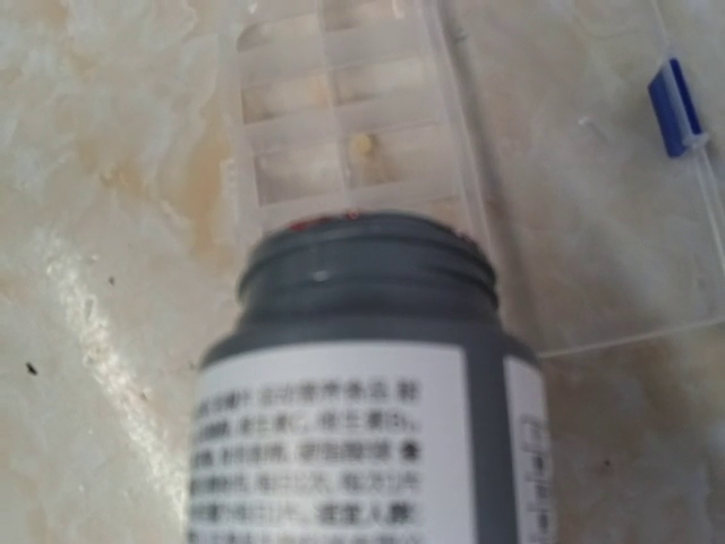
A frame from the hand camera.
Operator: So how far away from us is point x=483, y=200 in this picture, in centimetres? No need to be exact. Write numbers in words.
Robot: Seventeen centimetres
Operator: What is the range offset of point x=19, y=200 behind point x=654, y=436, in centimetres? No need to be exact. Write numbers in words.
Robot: Three centimetres
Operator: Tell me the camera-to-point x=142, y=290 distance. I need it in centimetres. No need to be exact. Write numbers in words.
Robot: Seventeen centimetres
